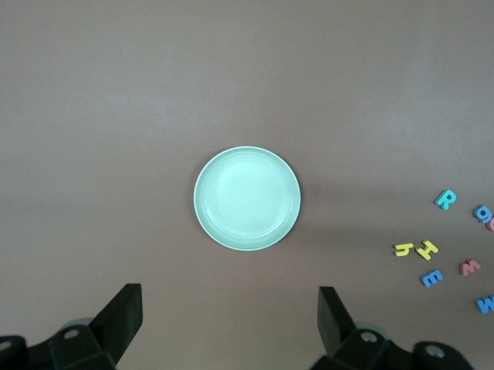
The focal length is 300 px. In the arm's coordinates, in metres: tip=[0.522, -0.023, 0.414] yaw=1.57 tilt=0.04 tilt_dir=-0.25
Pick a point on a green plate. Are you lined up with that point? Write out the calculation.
Green plate: at (245, 197)
Going straight down, the gripper lands at: (246, 193)
Offset right in the picture ≈ -0.001 m
Offset up in the picture ≈ -0.008 m
Picture right, in the arm's axes = (cos(yaw), sin(yaw)) = (cos(1.57), sin(1.57)) = (0.001, 1.000)
Picture up, in the arm's axes = (-sin(yaw), cos(yaw)) = (-1.000, 0.001)
Move = offset right × picture right + offset up × picture up = -0.001 × (0.001, 1.000) + (-0.008) × (-1.000, 0.001) = (0.008, -0.001) m
Target = tip + move = (0.522, -0.023) + (0.008, -0.001) = (0.530, -0.024) m
Length of the move = √(0.008² + (-0.001)²) = 0.008 m
Lined up (within 0.02 m)? 0.008 < 0.02, so yes
